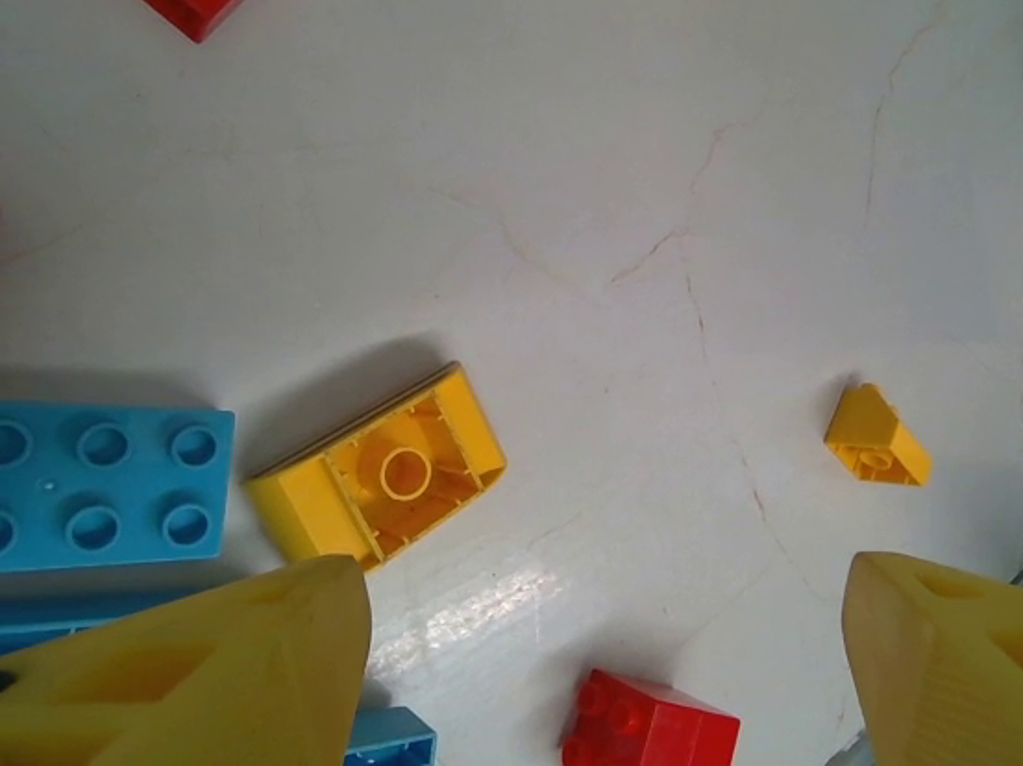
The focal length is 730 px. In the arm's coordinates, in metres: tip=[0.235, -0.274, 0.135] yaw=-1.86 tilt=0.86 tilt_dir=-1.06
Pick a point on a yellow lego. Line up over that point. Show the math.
Yellow lego: at (367, 489)
Going straight down, the gripper lands at: (343, 515)
Offset right in the image: about 0.007 m
Offset up in the image: about 0.005 m
Image right, in the arm's axes = (cos(yaw), sin(yaw)) = (cos(-1.86), sin(-1.86)) = (-0.285, -0.958)
Image up, in the arm's axes = (-sin(yaw), cos(yaw)) = (0.958, -0.285)
Move = offset right * image right + offset up * image up = 0.007 * (-0.285, -0.958) + 0.005 * (0.958, -0.285) = (0.003, -0.008) m
New position = tip + move = (0.235, -0.274) + (0.003, -0.008) = (0.238, -0.282) m
Length of the move = sqrt(0.003^2 + (-0.008)^2) = 0.009 m
Lined up already (within 0.02 m)? 0.009 < 0.02, so yes
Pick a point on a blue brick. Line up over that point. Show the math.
Blue brick: at (104, 487)
Going straight down, the gripper lands at: (343, 515)
Offset right in the image: about -0.048 m
Offset up in the image: about 0.010 m
Image right, in the arm's axes = (cos(yaw), sin(yaw)) = (cos(-1.86), sin(-1.86)) = (-0.285, -0.958)
Image up, in the arm's axes = (-sin(yaw), cos(yaw)) = (0.958, -0.285)
Move = offset right * image right + offset up * image up = -0.048 * (-0.285, -0.958) + 0.010 * (0.958, -0.285) = (0.023, 0.043) m
New position = tip + move = (0.235, -0.274) + (0.023, 0.043) = (0.258, -0.231) m
Length of the move = sqrt(0.023^2 + 0.043^2) = 0.049 m
Lined up already (within 0.02 m)? 0.049 >= 0.02, so no
